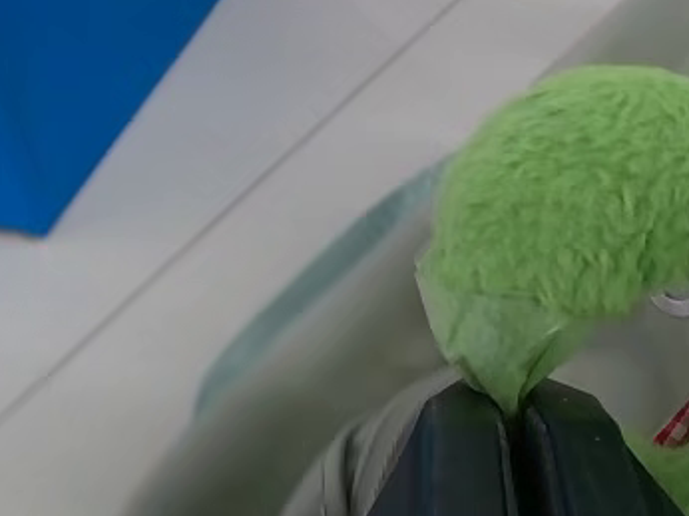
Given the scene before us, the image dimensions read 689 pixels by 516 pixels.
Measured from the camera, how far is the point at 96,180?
385mm

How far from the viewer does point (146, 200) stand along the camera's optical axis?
1.223 feet

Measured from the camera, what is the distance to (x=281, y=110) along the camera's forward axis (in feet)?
1.36

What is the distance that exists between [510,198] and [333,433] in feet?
0.20

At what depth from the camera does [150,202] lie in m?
0.37

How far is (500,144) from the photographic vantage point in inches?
3.26

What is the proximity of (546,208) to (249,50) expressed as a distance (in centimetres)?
39.6

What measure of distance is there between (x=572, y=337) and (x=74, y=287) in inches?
11.40

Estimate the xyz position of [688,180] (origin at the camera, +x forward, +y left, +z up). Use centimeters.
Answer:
(7.8, -3.5, 0.8)

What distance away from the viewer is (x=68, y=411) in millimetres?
293

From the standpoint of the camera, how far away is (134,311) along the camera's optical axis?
325 mm

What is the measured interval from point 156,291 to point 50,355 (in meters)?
0.05

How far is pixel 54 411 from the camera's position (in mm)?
293

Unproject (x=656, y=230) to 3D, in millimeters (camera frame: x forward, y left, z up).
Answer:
(79, -32, 3)

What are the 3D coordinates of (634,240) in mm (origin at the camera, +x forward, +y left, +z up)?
(79, -30, 2)

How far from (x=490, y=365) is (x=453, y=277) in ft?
0.03

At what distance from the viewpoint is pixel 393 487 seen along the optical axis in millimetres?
71
